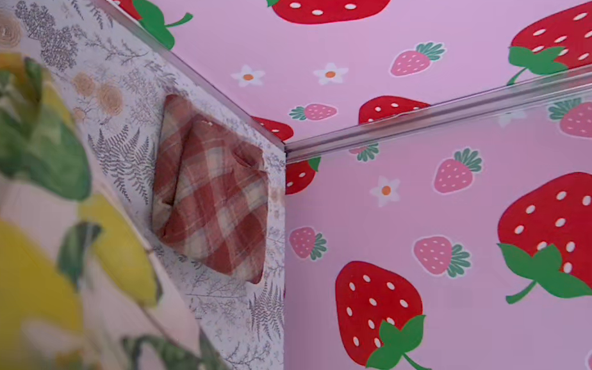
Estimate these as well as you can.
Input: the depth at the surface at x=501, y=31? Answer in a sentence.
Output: Along the camera's viewing axis, the surface at x=501, y=31 is 67.8cm out.
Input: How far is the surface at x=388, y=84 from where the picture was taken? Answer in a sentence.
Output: The camera depth at the surface at x=388, y=84 is 79.2cm.
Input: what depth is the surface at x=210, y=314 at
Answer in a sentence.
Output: The z-distance from the camera to the surface at x=210, y=314 is 65.6cm.
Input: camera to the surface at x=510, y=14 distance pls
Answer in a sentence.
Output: The surface at x=510, y=14 lies at roughly 64.5cm from the camera.
